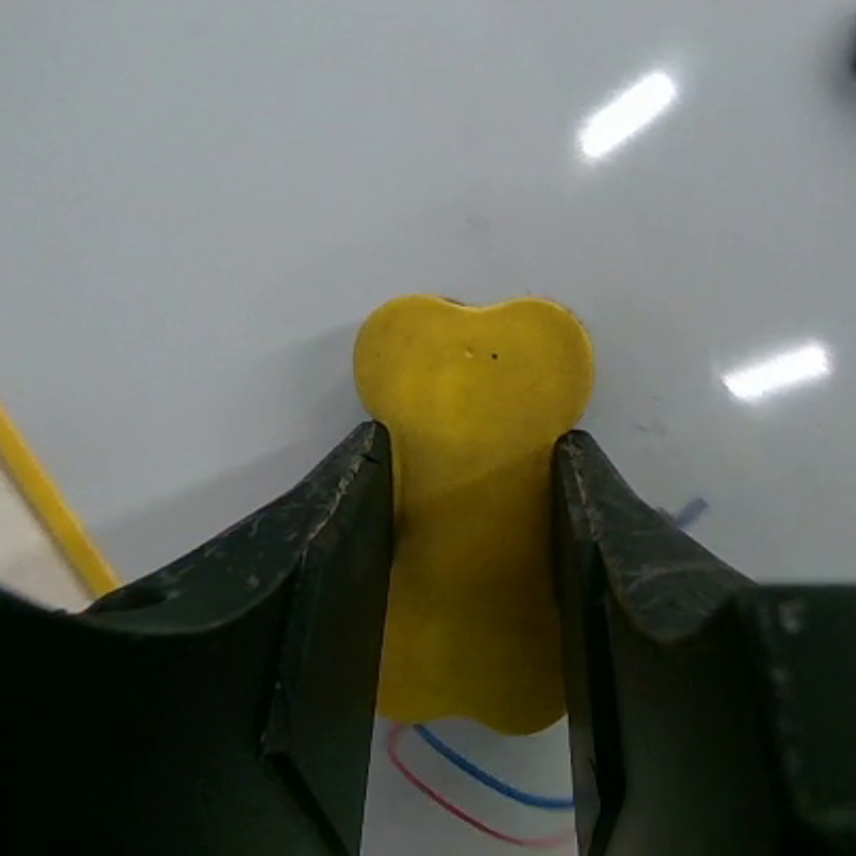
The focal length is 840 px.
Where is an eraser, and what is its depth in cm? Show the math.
Position in the image: (473, 394)
Edge pixels: (461, 717), (476, 308)
Span in the image = √((476 - 461)² + (717 - 308)²) = 409 px
Actual span ≈ 6.6 cm
Depth = focal length × actual span / span in the image = 840 × 6.6 / 409 = 13.6 cm
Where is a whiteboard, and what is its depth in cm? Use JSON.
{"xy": [482, 111], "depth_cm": 16.1}
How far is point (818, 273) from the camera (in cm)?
14.7
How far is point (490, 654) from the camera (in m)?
0.135
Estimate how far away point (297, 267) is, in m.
0.170
